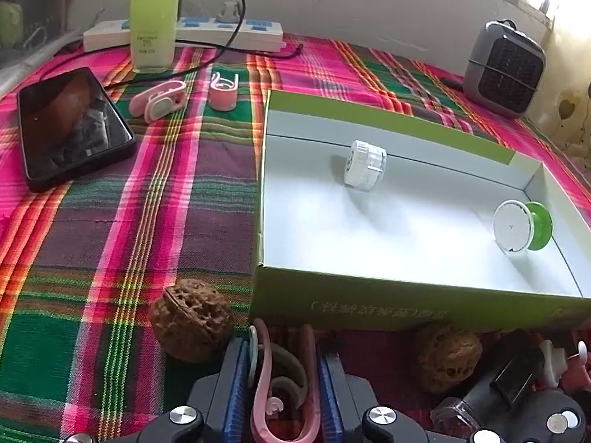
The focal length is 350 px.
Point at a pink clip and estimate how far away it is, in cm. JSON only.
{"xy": [283, 399], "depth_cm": 12.0}
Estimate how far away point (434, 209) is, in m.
0.205
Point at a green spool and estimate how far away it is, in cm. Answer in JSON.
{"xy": [521, 226], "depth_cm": 17.4}
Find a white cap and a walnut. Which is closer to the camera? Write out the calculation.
White cap: at (365, 164), depth ≈ 18.5 cm
Walnut: at (191, 326), depth ≈ 11.0 cm
Depths: 11.0 < 18.5
Answer: walnut
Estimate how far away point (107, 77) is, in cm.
27.1
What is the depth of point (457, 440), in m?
0.069
